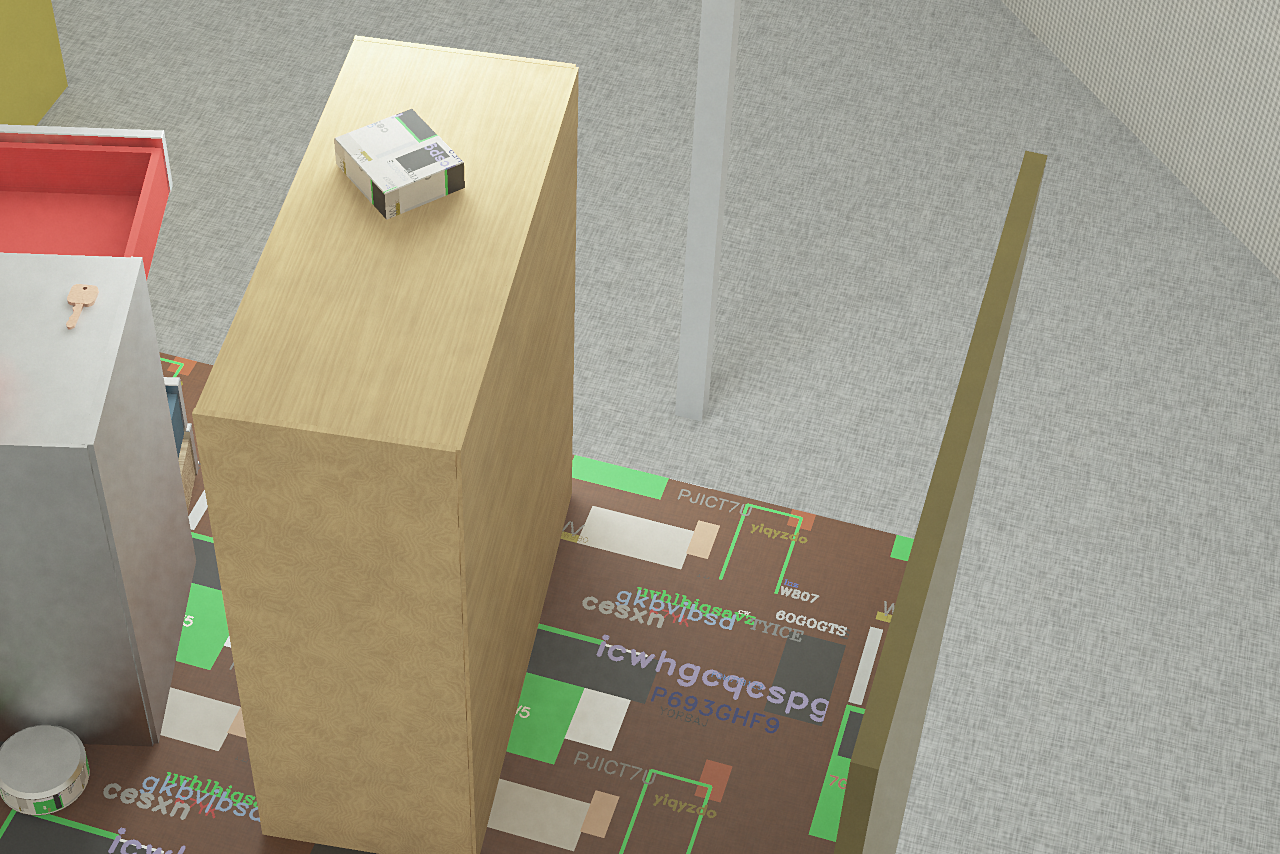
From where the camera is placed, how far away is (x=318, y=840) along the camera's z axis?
2.033m

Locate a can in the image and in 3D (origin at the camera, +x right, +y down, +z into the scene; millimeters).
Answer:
[42, 769], at (-560, 321, 2042)

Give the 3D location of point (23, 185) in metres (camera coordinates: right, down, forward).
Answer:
(-0.603, -0.236, 2.129)

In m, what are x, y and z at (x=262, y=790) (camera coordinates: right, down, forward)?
(-0.345, 0.332, 1.987)

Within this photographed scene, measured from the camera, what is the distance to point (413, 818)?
6.490 feet

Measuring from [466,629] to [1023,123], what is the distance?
97.09 inches

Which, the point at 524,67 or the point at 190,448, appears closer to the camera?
the point at 524,67

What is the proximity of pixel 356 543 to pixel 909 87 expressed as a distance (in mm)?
2541

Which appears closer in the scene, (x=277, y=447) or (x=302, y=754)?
(x=277, y=447)

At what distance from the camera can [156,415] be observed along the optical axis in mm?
2043

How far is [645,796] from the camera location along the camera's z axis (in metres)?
2.085

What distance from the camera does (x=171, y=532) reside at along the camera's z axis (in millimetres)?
2133

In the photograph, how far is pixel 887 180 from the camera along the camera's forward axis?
3847mm

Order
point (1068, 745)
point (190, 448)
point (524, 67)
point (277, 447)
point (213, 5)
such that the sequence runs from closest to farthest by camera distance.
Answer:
1. point (277, 447)
2. point (524, 67)
3. point (190, 448)
4. point (1068, 745)
5. point (213, 5)

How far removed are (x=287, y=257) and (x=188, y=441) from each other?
0.592 m

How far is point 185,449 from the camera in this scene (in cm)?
228.1

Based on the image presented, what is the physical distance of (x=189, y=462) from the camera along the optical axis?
7.539 ft

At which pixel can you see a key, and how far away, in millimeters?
(80,300), 1912 millimeters

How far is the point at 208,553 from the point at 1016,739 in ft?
4.160
